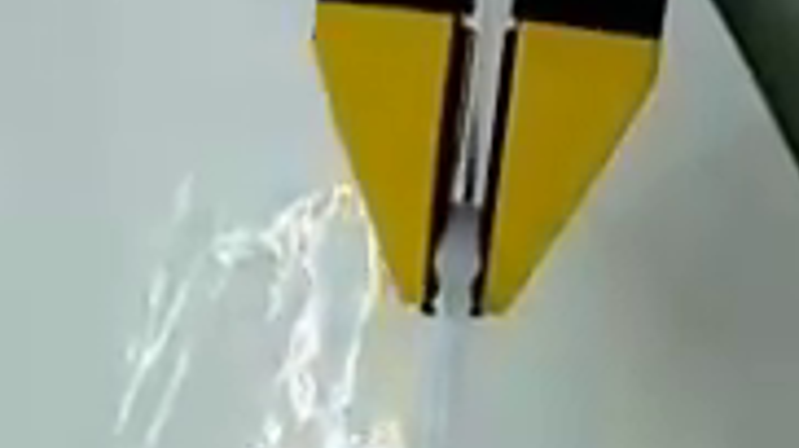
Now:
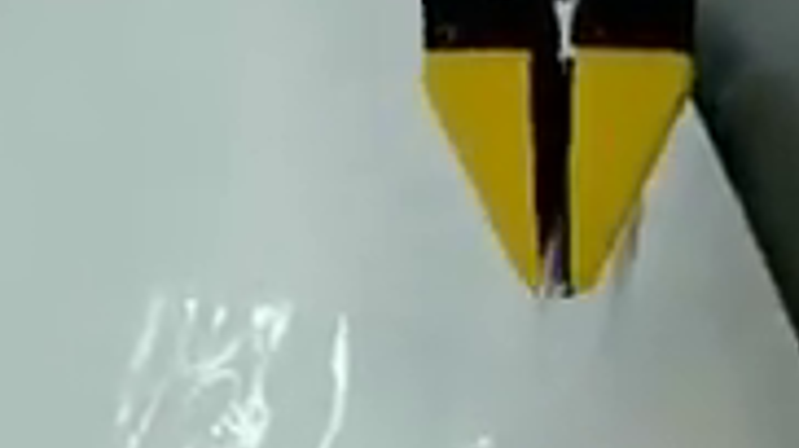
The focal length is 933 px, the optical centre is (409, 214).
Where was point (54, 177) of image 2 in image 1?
[42, 133]
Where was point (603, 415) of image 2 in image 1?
[628, 384]
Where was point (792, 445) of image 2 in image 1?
out of view
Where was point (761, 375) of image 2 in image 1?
[792, 343]
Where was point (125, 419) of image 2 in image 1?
[121, 388]
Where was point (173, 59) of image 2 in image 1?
[165, 8]
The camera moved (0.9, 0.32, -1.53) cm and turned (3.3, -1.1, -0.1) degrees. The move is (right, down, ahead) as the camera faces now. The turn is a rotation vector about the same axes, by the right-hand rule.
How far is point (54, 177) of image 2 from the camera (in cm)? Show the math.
Same point in image 1: (42, 133)
Lens distortion: too large to triangulate
Estimated depth ≈ 39.8 cm
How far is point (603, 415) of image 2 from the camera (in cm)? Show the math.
Same point in image 1: (628, 384)
Lens distortion: small
Corrected for the turn = (628, 384) rotated by (-3.3, 1.1, 0.1) degrees = (649, 442)
Parallax in x = 649 - 603 = 46 px
Pixels from centre = 649 - 409 = 240 px
Depth = (focal length · move right - pixels from centre · move ahead) / parallax = (933 · 0.9 - 240 · (-1.53)) / 46 = (839.7 - (-367.2)) / 46 = 1206.9 / 46 = 26.2 cm
